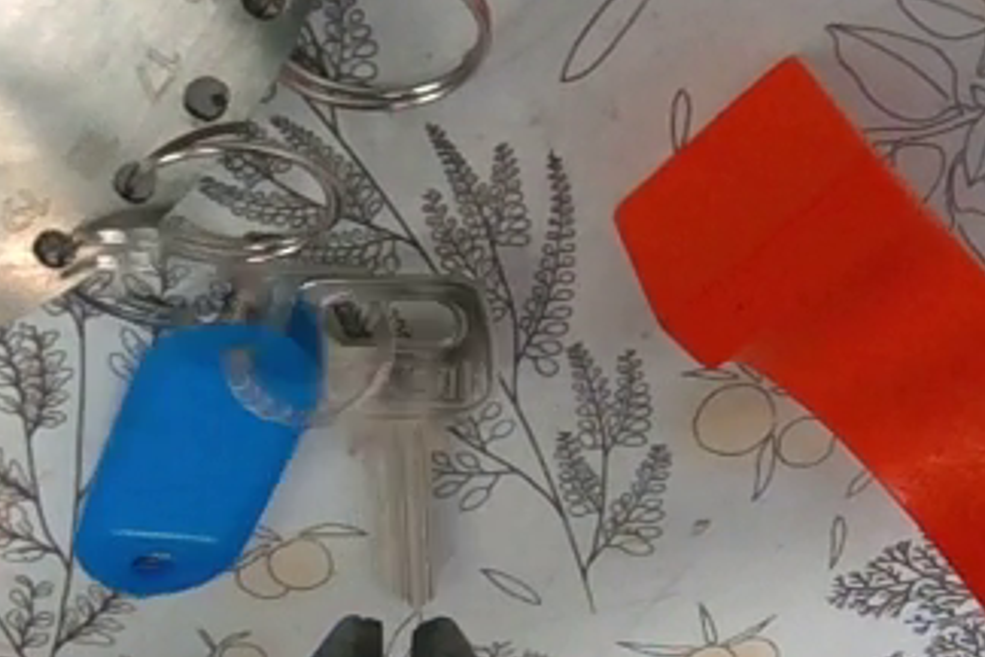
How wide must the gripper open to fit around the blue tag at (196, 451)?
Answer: Something like 0.020 m.
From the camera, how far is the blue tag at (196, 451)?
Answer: Roughly 0.154 m from the viewpoint.
